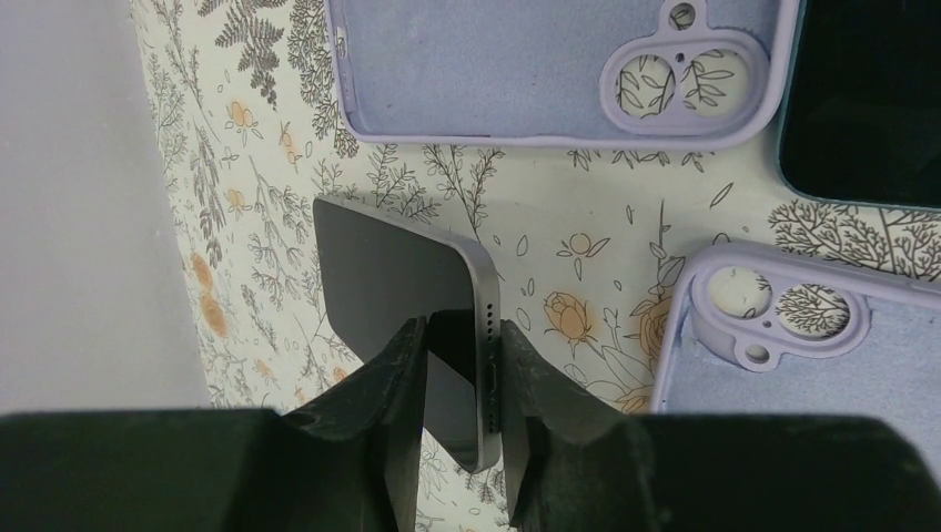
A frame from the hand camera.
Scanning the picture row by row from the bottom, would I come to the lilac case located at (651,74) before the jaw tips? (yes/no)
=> No.
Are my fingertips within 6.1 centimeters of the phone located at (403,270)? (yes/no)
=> Yes.
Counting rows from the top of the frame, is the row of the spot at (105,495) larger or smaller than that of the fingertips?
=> Larger.
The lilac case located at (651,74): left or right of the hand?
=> Right.
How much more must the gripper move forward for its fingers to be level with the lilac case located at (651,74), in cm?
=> Roughly 4.1 centimeters.
